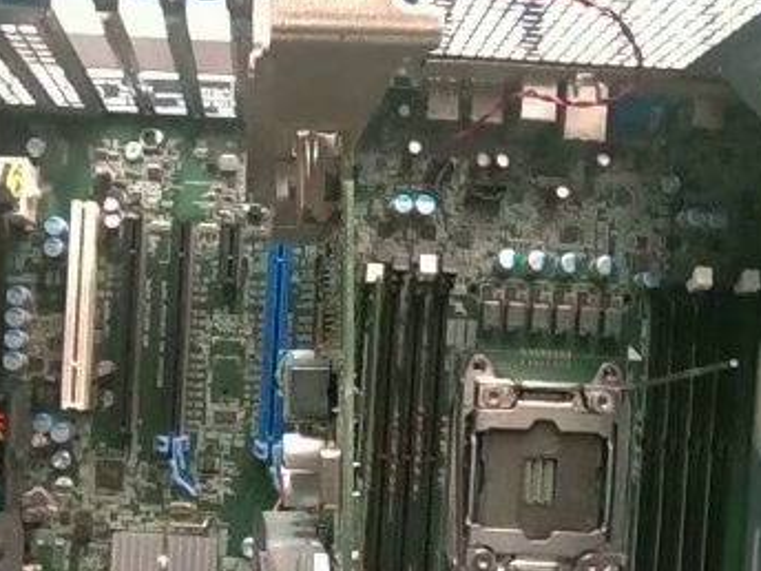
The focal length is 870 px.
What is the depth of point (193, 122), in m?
0.369
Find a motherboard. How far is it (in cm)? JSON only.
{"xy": [518, 406], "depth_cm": 36.7}
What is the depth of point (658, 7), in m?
0.279
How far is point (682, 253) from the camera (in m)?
0.370
